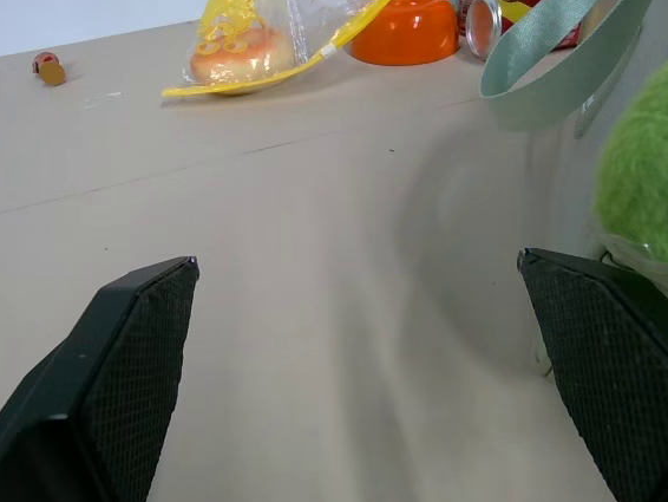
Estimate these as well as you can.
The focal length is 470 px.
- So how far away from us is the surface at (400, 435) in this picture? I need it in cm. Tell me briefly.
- 15.1 cm.
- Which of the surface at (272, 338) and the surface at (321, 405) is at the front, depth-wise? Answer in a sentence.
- That's the surface at (321, 405).
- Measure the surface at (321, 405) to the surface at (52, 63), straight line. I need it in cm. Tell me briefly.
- About 46.4 cm, straight-line.
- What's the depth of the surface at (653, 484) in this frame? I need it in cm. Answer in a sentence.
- It's roughly 6.3 cm from the lens.
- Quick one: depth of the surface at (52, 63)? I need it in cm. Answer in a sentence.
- It's about 44.6 cm away.
